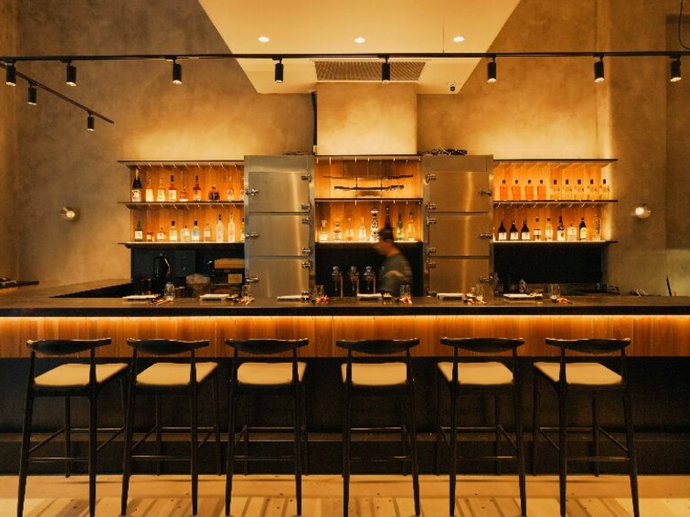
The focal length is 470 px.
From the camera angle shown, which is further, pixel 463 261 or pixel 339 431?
pixel 463 261

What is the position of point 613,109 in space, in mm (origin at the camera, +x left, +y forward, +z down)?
(-3237, 5705, -1792)

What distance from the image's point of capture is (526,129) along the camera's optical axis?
604cm

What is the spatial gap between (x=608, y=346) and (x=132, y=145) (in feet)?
19.1

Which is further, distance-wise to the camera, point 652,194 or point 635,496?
point 652,194

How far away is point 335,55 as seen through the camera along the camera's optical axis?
419cm

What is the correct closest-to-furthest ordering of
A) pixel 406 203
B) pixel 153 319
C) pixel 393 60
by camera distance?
pixel 153 319, pixel 393 60, pixel 406 203

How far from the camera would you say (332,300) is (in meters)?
3.41

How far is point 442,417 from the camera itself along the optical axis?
331 centimetres

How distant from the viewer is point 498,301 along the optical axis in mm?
3364

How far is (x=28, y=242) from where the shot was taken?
621 cm

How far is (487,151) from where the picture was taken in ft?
19.9

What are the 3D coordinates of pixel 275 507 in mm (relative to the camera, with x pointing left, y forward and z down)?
(419, 2876, 1510)

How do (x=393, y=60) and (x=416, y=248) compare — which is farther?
(x=416, y=248)

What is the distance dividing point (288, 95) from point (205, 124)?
1.14 meters

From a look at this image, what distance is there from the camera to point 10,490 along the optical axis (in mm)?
3108

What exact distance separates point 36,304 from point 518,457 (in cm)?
326

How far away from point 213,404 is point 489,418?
76.4 inches

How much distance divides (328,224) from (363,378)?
3190 mm

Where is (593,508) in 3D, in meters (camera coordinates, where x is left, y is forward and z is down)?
(-1.51, 2.86, 1.51)

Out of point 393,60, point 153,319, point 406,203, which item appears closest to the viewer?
point 153,319

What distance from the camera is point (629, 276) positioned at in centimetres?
573

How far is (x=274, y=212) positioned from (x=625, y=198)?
4.18 metres
